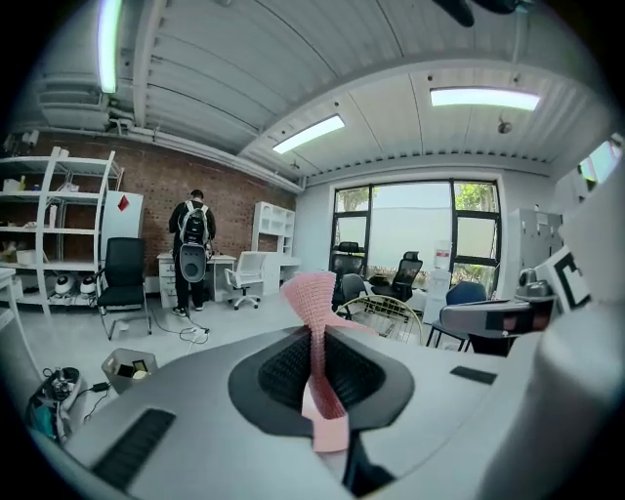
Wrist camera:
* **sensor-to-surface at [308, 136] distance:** 1.65m
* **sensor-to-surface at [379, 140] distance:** 1.88m
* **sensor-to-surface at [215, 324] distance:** 1.43m
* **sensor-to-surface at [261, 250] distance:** 3.13m
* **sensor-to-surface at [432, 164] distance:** 1.86m
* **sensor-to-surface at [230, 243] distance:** 2.64m
